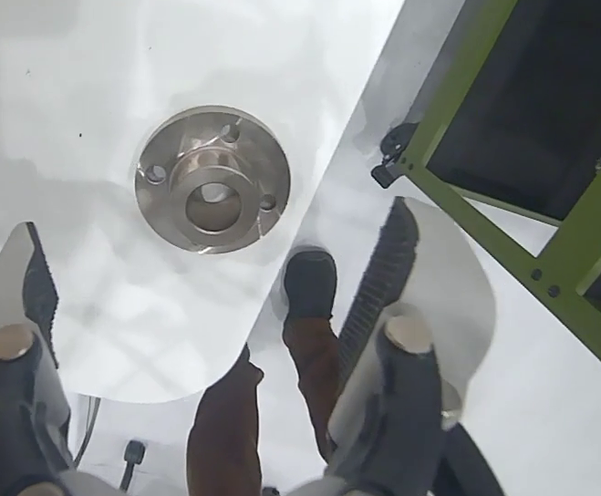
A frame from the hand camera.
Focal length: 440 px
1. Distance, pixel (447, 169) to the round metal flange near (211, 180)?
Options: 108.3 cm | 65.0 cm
65.0 cm
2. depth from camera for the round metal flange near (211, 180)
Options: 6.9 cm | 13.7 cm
13.7 cm
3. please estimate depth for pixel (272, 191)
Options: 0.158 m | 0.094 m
0.158 m
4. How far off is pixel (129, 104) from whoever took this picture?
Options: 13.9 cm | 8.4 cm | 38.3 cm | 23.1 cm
13.9 cm
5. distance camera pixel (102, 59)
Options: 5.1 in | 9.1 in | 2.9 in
5.1 in
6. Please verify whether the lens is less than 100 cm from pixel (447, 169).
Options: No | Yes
Yes
